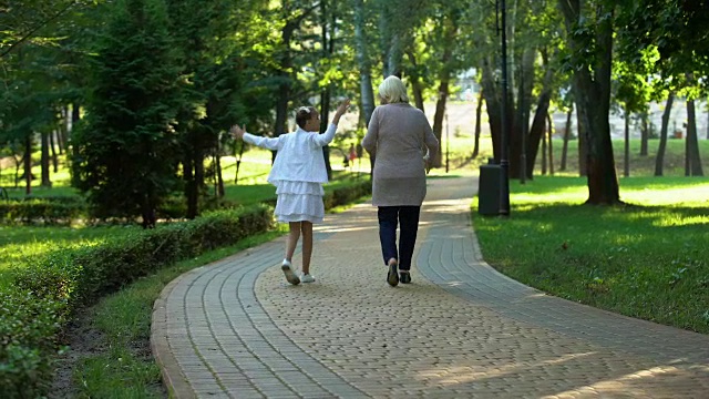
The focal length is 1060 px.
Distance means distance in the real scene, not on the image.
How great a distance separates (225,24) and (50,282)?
19.2 metres

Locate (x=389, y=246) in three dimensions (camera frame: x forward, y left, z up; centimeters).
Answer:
(997, -33, -44)

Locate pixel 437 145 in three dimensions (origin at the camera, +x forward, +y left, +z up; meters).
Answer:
(10.02, -0.78, 0.51)

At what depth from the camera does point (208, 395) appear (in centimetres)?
538

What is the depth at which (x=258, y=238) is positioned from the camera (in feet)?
56.9

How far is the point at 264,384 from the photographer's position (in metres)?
5.68

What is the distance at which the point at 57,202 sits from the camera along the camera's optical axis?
99.9 ft

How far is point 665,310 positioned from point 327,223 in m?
14.1

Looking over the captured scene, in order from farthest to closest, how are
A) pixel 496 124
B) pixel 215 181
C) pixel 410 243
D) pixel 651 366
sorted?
pixel 496 124, pixel 215 181, pixel 410 243, pixel 651 366

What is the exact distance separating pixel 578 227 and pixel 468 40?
908 inches

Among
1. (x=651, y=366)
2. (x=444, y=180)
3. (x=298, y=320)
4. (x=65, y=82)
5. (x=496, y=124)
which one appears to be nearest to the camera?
(x=651, y=366)

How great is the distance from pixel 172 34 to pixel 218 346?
1760 cm

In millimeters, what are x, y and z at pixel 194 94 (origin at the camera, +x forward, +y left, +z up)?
(23047, 3484, 2279)

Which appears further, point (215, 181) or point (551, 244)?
point (215, 181)

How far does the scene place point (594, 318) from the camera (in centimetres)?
850

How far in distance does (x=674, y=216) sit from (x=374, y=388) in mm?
16036

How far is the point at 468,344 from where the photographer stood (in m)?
7.09

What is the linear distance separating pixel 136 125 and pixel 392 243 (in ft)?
38.1

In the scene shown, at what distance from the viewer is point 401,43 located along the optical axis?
30.6 meters

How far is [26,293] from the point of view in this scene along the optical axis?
6.76 metres

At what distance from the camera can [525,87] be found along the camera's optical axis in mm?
41594

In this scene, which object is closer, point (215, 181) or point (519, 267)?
point (519, 267)

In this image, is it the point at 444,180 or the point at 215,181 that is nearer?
the point at 215,181
